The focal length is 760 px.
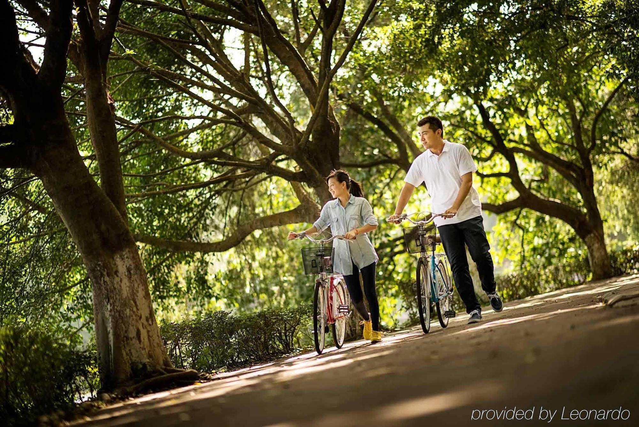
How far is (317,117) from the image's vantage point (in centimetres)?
1359

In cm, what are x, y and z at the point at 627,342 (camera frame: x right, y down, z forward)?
(183, 76, 451)

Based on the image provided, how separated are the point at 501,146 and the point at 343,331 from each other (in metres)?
12.2

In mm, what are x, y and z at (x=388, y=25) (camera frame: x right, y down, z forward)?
(1631, -4480, 18094)

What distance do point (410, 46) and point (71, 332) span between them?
8587mm

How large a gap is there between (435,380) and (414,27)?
11467 millimetres

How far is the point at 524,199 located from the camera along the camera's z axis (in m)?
21.7

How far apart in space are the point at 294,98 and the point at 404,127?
3408mm

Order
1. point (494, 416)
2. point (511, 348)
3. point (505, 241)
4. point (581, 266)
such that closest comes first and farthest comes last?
point (494, 416) → point (511, 348) → point (581, 266) → point (505, 241)

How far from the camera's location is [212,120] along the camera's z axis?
13477 mm

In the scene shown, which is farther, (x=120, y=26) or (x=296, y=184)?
(x=296, y=184)

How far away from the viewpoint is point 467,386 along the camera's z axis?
13.6ft

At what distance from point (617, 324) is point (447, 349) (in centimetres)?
146

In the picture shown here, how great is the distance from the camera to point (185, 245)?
1590 centimetres

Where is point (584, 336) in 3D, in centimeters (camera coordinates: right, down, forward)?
(181, 84, 519)

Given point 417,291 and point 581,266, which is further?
point 581,266

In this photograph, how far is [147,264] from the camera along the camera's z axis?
52.5ft

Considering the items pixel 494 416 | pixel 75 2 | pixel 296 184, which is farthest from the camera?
pixel 296 184

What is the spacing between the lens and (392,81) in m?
17.1

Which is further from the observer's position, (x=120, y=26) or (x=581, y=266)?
(x=581, y=266)

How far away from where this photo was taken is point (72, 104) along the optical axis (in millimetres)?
14719

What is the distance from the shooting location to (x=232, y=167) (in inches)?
697

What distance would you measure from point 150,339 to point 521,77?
13684mm
